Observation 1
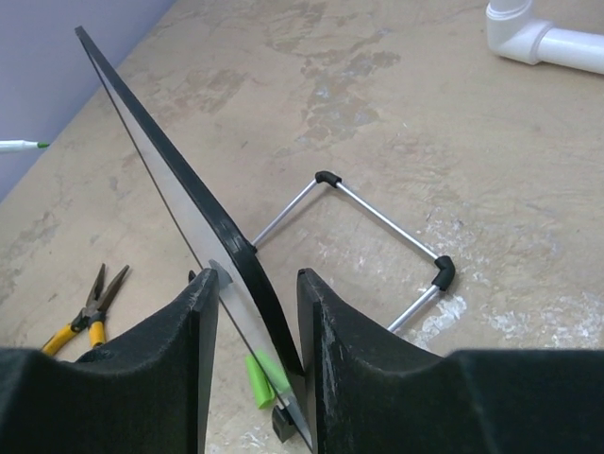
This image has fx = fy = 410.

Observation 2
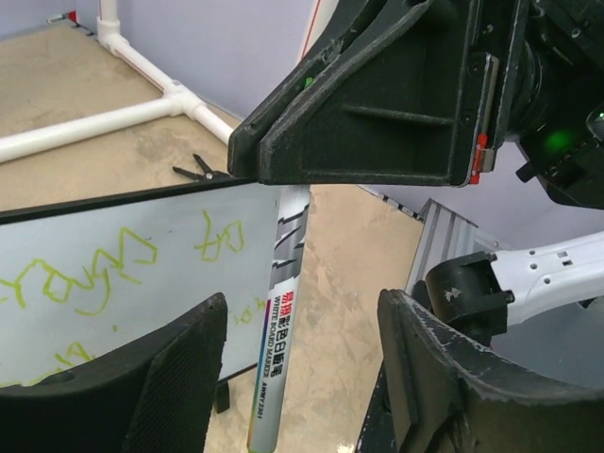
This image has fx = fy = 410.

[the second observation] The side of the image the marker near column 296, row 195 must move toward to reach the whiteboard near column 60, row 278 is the left.
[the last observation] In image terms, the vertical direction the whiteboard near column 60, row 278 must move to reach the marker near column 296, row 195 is up.
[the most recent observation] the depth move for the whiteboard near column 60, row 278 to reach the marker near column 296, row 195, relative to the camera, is closer
